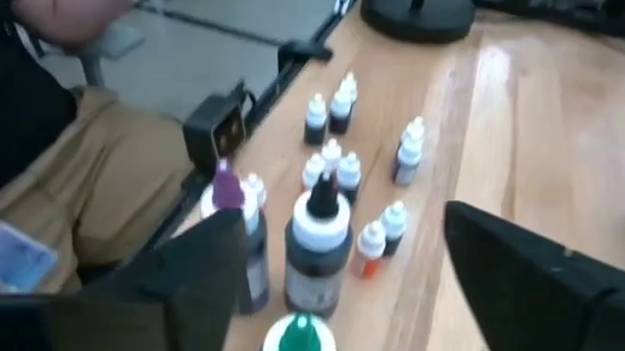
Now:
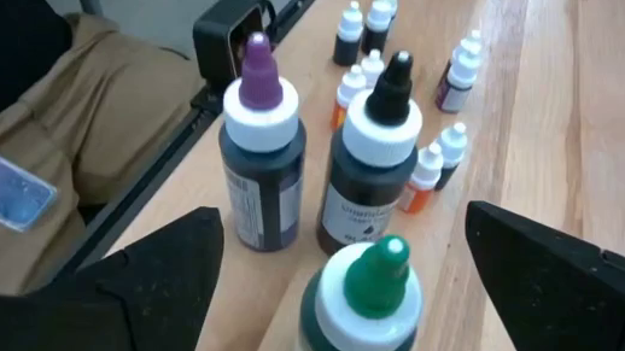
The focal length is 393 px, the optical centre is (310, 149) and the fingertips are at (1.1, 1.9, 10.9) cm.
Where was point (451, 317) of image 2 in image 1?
out of view
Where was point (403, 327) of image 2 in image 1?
out of view
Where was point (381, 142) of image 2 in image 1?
[318, 234]
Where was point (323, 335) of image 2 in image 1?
out of view
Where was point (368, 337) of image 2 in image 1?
out of view
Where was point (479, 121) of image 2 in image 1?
[427, 191]
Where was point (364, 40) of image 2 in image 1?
[330, 123]
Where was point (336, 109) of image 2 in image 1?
[301, 188]
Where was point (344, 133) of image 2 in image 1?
[293, 224]
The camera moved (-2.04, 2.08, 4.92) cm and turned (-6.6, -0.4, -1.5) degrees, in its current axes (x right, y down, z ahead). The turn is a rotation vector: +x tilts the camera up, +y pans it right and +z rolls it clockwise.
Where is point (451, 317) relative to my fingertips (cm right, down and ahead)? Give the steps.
In image 1: out of view, so can't triangulate
Estimated depth ≈ 19.1 cm
Right of the camera = (x - centre x) · depth / focal length = (451 - 310) · 19.1 / 393 = 6.9 cm
Down from the camera = (y - centre y) · depth / focal length = (317 - 149) · 19.1 / 393 = 8.2 cm
Offset = (right, down, depth) - fingertips = (6.9, 8.2, 19.1) - (1.1, 1.9, 10.9) = (5.8, 6.3, 8.2) cm
Between the fingers? no
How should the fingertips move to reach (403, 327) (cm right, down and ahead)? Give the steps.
In image 1: out of view, so can't triangulate
Estimated depth ≈ 9.6 cm
Right of the camera = (x - centre x) · depth / focal length = (403 - 310) · 9.6 / 393 = 2.3 cm
Down from the camera = (y - centre y) · depth / focal length = (327 - 149) · 9.6 / 393 = 4.3 cm
Offset = (right, down, depth) - fingertips = (2.3, 4.3, 9.6) - (1.1, 1.9, 10.9) = (1.2, 2.4, -1.3) cm
Between the fingers? no
